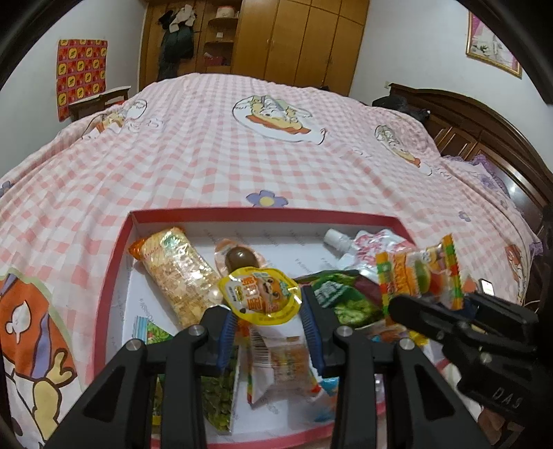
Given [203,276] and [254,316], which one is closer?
[254,316]

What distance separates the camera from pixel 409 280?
0.12 metres

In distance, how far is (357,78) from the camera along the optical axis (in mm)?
2023

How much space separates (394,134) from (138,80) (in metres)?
3.45

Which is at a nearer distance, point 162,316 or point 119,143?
point 162,316

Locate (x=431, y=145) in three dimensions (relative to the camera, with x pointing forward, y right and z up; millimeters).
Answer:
(805, 880, 485)

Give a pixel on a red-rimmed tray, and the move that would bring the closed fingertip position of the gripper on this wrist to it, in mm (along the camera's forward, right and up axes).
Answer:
(114,262), offset (-7, -111, 16)

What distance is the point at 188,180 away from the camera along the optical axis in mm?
255

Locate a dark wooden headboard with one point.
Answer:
[484, 137]

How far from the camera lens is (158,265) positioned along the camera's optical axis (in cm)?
13.5

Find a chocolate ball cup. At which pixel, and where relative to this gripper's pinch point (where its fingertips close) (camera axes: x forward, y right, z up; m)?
(240,257), offset (0.032, -0.021, 0.018)

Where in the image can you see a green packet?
[340,296]

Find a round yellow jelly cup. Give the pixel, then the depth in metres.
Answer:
(259, 296), 0.099 metres

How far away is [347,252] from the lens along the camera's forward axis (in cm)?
19.3

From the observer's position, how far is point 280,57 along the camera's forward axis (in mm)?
1916

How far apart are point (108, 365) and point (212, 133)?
1.407ft

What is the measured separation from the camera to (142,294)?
5.45 inches

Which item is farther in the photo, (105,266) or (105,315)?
(105,266)

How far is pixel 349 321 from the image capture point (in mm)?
128

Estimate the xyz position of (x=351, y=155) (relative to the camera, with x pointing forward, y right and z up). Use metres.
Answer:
(0.427, 0.189, 0.182)

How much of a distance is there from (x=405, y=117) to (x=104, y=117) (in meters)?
1.41

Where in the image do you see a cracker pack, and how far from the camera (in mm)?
[176, 272], 134 mm

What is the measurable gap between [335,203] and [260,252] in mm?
156
